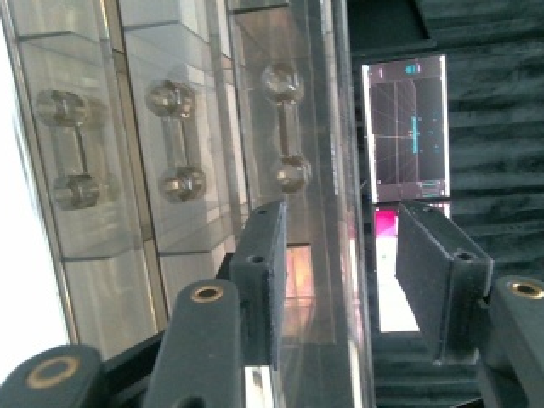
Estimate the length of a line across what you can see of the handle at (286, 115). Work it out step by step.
Physical span: about 3.2 cm
Endpoints: (279, 61), (296, 191)
Apparent span = sqrt((296 - 279)^2 + (191 - 61)^2) = 131 px
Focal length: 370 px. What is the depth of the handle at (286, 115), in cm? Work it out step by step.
Distance = focal length * physical span / apparent span = 370 * 3.2 / 131 = 9.0 cm
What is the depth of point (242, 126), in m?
0.10
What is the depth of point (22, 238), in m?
0.12
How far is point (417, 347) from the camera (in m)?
2.12
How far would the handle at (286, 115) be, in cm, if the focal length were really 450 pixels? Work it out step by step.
Distance = focal length * physical span / apparent span = 450 * 3.2 / 131 = 11.0 cm
